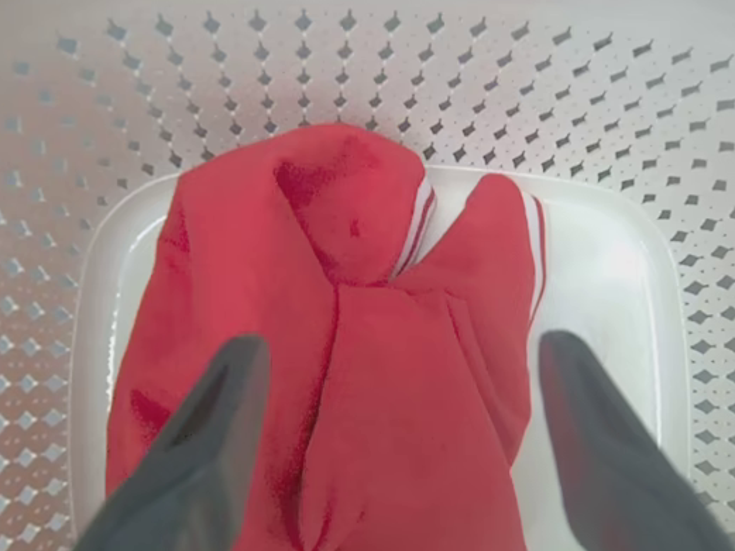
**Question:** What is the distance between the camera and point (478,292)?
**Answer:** ~9.5 inches.

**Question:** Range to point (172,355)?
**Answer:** ~8.3 inches.

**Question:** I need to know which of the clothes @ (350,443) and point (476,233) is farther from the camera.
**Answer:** Point (476,233).

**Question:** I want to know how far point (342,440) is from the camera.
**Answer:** ~7.8 inches.

